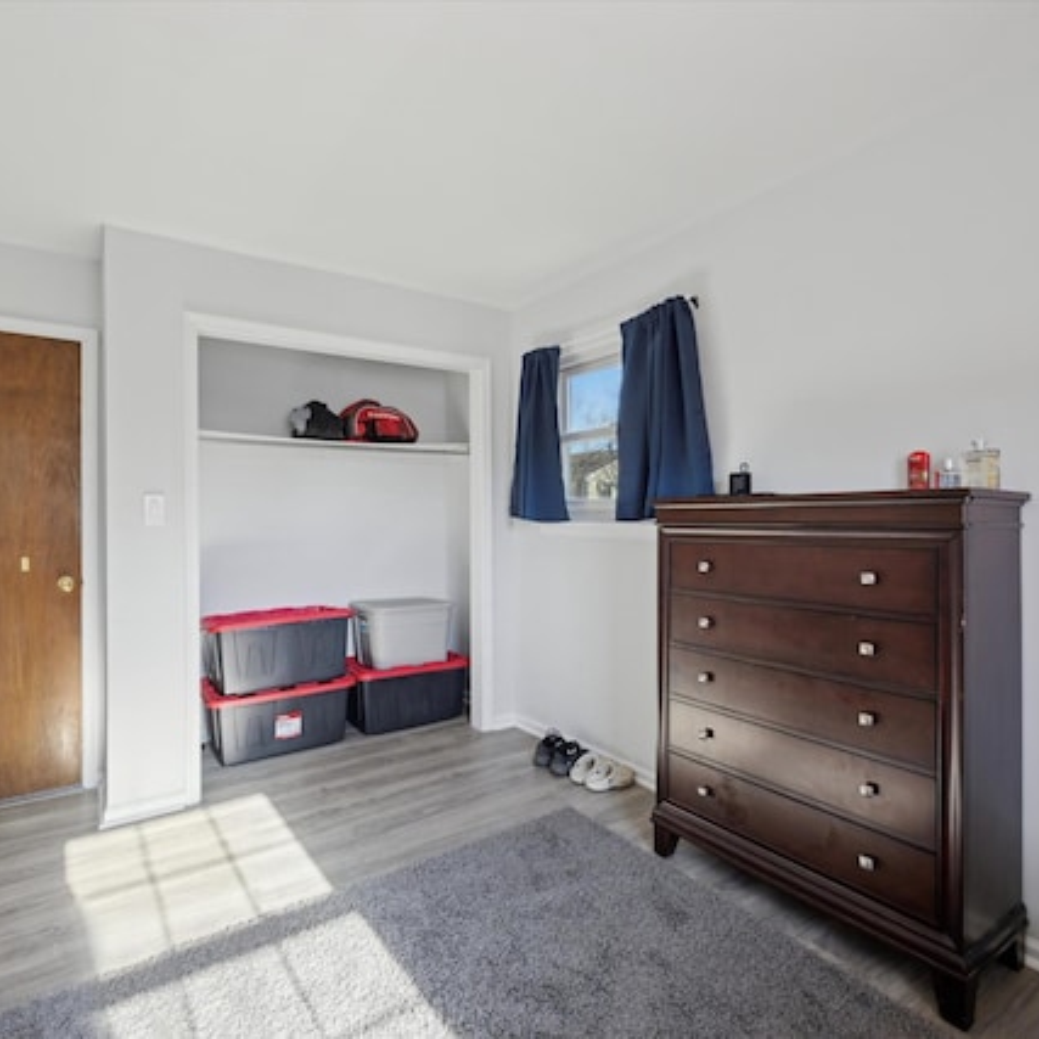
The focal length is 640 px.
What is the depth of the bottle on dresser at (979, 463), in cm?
175.9
